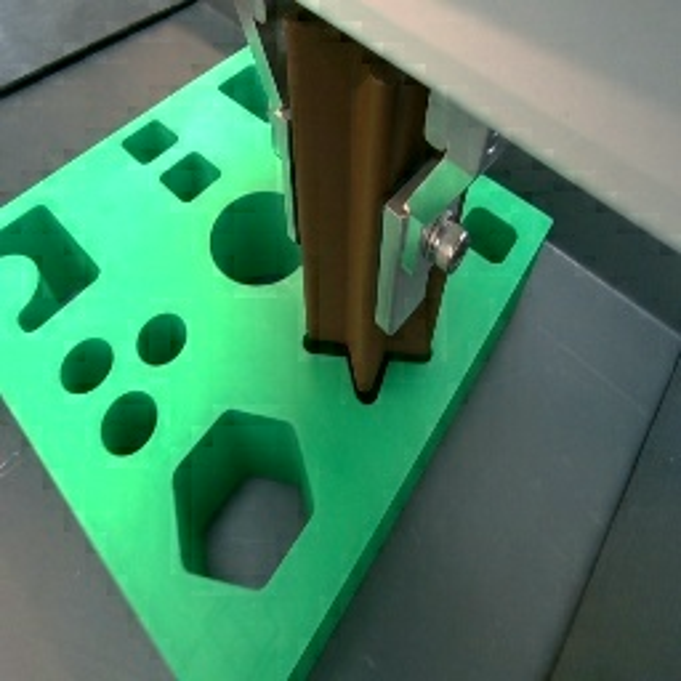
How far is the bright green board at column 357, row 480 from where the picture was taken? Answer in m. Return JSON.
Answer:
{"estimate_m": 0.155}
Which has the larger distance to the camera, the spot at column 54, row 549 or the spot at column 275, row 655? Return JSON.
Answer:
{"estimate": "spot at column 54, row 549"}
Please tell me the depth of the spot at column 67, row 49 as seen from the camera. Answer in m. Return JSON.
Answer:
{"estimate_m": 0.378}
